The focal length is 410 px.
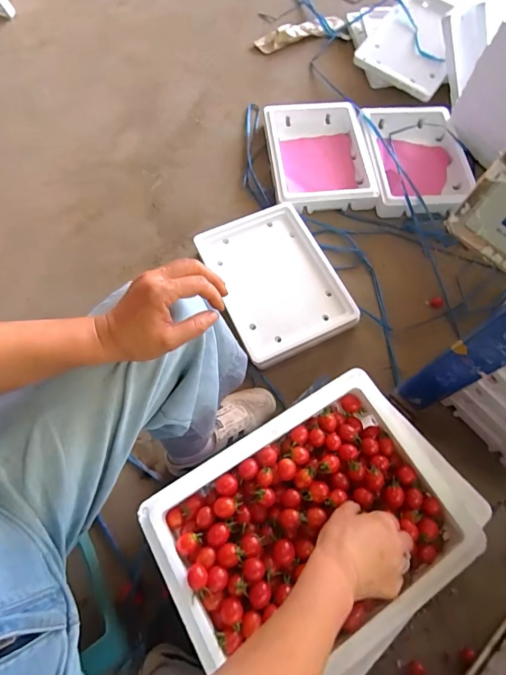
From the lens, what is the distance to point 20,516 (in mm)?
439

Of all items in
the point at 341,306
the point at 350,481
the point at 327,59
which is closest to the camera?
the point at 350,481

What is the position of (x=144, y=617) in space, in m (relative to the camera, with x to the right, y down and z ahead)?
(-0.182, 0.472, 0.739)

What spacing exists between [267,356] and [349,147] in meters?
0.662

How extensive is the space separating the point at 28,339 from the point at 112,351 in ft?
0.244

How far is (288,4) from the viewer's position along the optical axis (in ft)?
4.452

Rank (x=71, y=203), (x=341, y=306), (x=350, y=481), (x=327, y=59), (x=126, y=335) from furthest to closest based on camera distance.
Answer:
(x=327, y=59), (x=71, y=203), (x=341, y=306), (x=350, y=481), (x=126, y=335)

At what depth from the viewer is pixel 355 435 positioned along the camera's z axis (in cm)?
56.4

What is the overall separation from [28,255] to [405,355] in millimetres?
906

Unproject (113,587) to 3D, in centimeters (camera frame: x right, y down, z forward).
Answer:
(-24.4, 43.8, 76.7)

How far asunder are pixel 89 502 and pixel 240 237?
670 mm

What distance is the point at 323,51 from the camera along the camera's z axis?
1236 millimetres

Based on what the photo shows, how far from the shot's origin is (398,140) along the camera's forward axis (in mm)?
1138

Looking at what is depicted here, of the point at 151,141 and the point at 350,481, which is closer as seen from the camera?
the point at 350,481

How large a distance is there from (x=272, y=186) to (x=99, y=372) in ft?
2.547

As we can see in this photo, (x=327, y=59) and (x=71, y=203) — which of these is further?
(x=327, y=59)

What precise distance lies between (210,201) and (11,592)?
873 mm

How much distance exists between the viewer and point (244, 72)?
122.5 cm

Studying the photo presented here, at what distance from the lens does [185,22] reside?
4.254ft

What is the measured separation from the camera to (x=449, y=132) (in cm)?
108.4

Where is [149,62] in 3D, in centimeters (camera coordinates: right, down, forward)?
(-33.6, -89.5, 126.8)

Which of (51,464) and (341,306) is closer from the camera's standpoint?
(51,464)

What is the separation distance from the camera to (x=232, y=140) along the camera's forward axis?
43.87 inches
